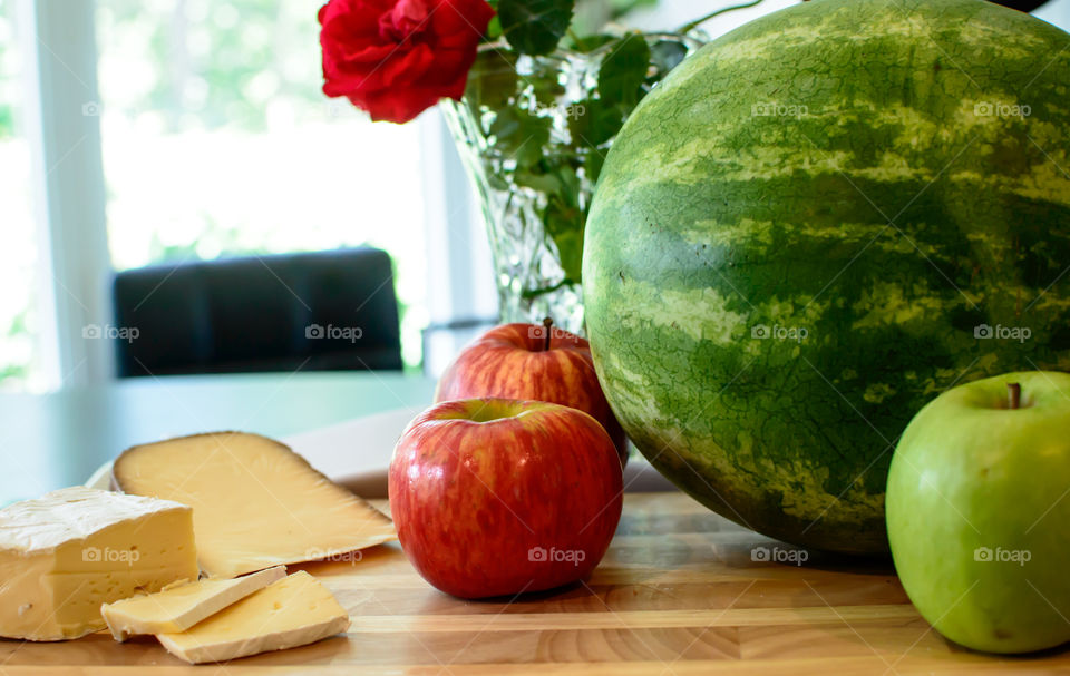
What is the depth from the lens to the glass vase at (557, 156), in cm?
75.0
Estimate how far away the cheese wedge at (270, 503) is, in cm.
69.1
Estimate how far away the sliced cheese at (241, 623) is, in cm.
57.1
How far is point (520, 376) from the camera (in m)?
0.690
